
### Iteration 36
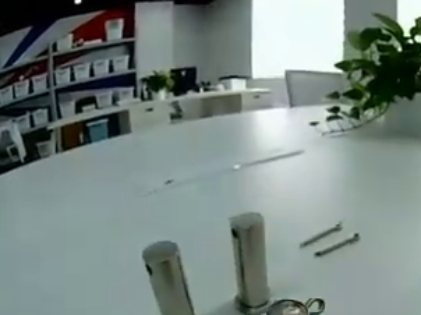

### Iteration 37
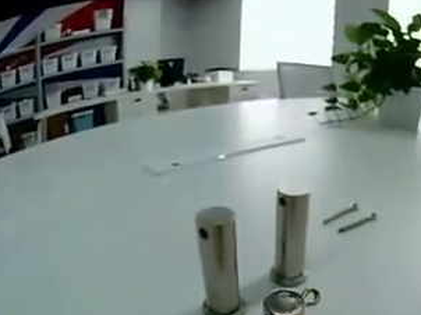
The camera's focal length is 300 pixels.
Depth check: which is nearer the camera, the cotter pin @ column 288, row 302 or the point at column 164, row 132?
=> cotter pin @ column 288, row 302
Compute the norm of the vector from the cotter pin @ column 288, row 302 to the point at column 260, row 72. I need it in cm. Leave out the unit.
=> 421.7
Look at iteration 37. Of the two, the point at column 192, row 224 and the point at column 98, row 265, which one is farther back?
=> point at column 192, row 224
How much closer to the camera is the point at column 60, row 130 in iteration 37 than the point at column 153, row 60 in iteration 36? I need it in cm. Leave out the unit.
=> 90.2
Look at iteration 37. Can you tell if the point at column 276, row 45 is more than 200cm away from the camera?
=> yep
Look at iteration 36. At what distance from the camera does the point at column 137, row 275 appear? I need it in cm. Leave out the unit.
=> 22.6
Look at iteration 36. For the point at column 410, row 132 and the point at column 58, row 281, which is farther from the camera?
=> point at column 410, row 132
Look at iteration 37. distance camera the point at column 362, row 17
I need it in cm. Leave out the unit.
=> 240.7
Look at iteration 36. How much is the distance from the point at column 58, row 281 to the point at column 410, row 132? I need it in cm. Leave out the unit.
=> 84.3
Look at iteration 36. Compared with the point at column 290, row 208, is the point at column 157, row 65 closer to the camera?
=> nope
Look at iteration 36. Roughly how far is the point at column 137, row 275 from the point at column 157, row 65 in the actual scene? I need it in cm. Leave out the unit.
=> 555.2
